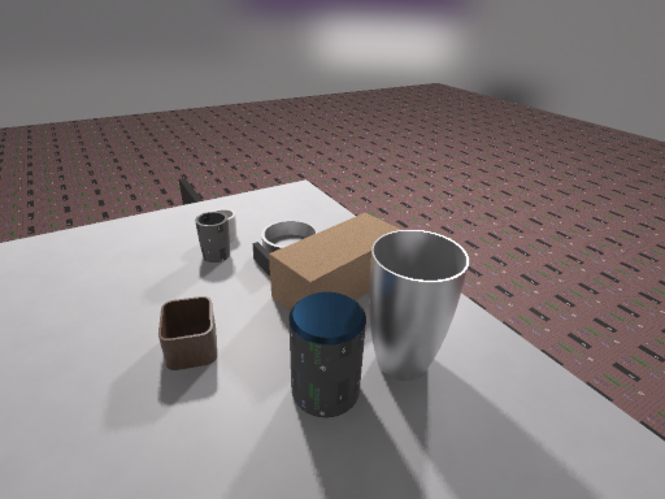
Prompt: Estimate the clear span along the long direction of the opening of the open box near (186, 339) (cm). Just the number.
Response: 6.5

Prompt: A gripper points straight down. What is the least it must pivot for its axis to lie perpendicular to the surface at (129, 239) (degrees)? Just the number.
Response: 0

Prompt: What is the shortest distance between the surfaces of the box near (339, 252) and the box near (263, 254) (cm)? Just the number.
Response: 4.0

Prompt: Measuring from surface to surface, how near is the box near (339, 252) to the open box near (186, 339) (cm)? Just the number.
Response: 9.0

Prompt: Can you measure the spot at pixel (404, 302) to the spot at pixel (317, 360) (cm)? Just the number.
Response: 9.7

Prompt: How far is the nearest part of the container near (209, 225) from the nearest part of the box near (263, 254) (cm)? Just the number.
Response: 3.8

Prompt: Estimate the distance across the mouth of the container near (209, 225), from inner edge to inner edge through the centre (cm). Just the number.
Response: 4.0

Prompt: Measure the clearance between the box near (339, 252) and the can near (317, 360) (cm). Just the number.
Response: 6.3

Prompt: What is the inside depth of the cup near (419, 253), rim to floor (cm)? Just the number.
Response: 14.3

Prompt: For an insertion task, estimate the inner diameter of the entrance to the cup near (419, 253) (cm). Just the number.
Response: 9.2

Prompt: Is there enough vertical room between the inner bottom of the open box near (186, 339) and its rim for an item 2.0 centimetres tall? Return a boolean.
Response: true

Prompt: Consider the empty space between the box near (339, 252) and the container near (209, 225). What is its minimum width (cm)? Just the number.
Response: 12.1

